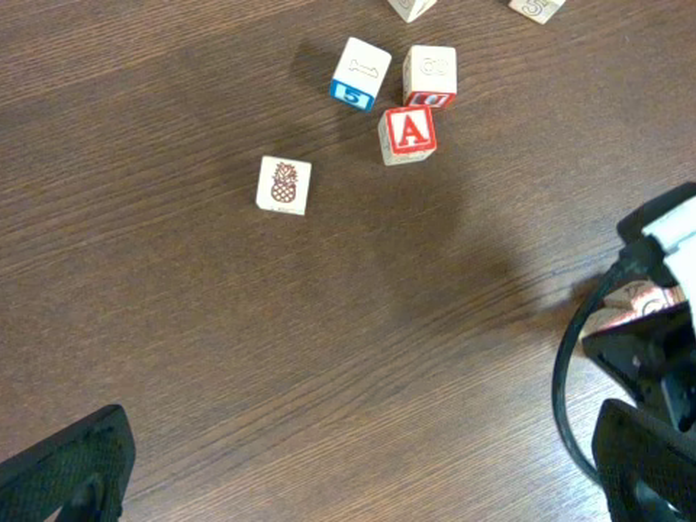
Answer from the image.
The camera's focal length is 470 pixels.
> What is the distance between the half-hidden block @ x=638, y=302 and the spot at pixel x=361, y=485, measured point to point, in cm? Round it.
23 cm
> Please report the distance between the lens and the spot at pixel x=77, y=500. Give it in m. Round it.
0.08 m
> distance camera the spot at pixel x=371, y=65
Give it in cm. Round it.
30 cm
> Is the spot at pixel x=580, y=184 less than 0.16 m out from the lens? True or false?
False
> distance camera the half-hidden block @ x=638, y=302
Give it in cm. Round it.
31 cm
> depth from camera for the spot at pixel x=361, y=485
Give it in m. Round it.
0.32 m
